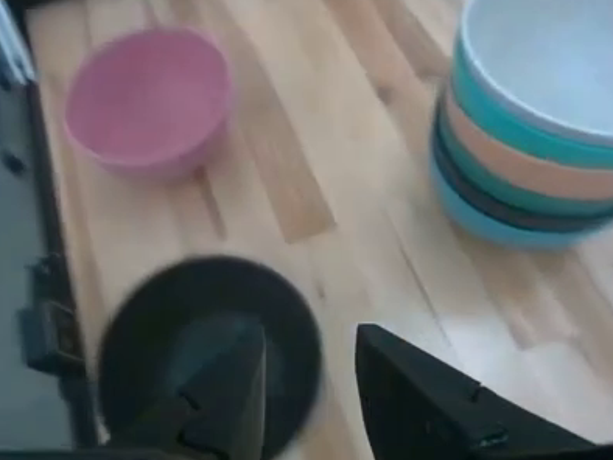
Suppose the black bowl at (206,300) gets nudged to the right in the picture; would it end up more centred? yes
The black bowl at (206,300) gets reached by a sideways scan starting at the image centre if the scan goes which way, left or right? left
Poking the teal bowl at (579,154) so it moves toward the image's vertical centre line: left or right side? right
